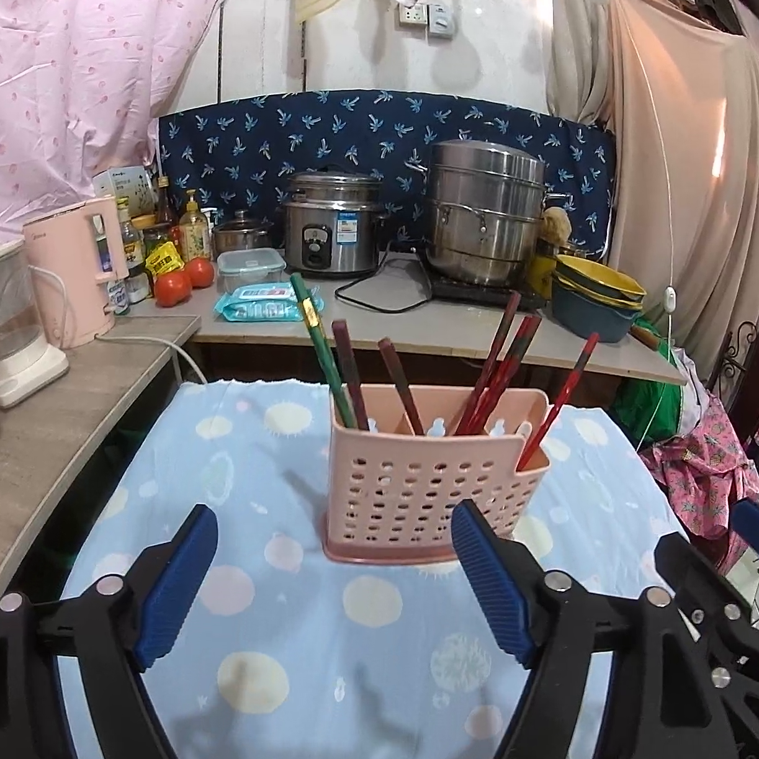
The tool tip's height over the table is 19.4 centimeters.
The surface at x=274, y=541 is 0.0 centimeters above the table.
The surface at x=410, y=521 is 5.5 centimeters above the table.
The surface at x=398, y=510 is 6.9 centimeters above the table.
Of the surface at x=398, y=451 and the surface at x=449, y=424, the surface at x=449, y=424 is lower.
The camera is 30.0 centimeters above the table.
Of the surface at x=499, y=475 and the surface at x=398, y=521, the surface at x=398, y=521 is lower.
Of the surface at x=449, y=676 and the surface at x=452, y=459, the surface at x=449, y=676 is lower.
